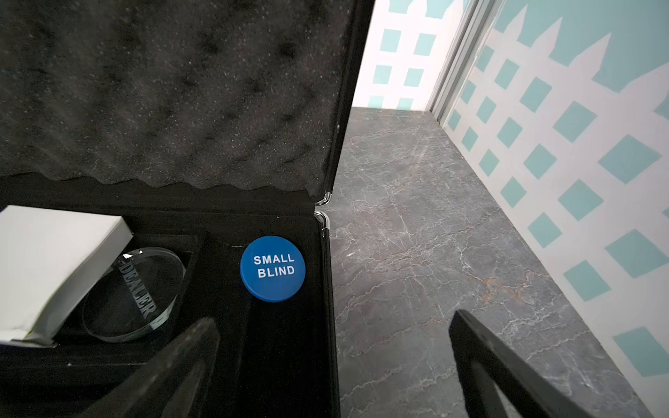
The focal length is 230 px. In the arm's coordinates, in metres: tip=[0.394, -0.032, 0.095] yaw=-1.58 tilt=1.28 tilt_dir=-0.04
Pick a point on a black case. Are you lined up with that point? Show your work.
Black case: pixel (275, 369)
Where the gripper would land if it went straight down: (320, 372)
Gap right in the image ≈ -0.026 m
Gap up in the image ≈ 0.002 m
Image right, in the arm's axes = (cos(yaw), sin(yaw)) = (cos(-1.58), sin(-1.58)) = (-0.009, -1.000)
Image up, in the arm's axes = (-sin(yaw), cos(yaw)) = (1.000, -0.009)
Move = gap right · image right + gap up · image up = -0.026 · (-0.009, -1.000) + 0.002 · (1.000, -0.009) = (0.002, 0.026) m
Goal = tip + move = (0.394, -0.032) + (0.002, 0.026) = (0.396, -0.006) m
Distance to move = √(0.002² + 0.026²) = 0.026 m
Lined up (within 0.02 m)? 0.026 ≥ 0.02, so no
